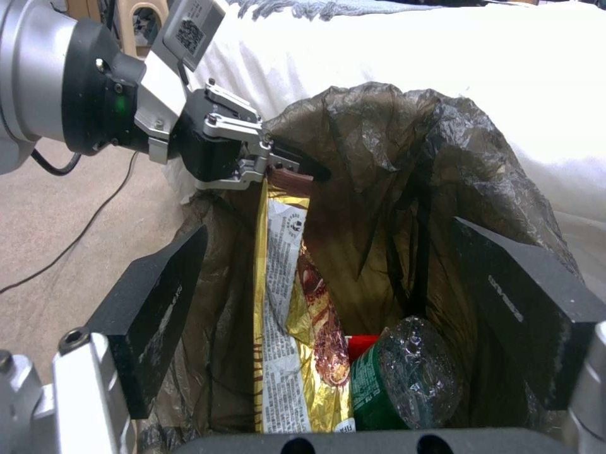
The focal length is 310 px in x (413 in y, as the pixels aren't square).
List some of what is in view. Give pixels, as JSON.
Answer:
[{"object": "red carton", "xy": [362, 344]}, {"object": "green-labelled bottle", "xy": [398, 385]}, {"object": "yellow snack wrapper", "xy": [297, 328]}]

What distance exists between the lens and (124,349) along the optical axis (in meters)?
0.074
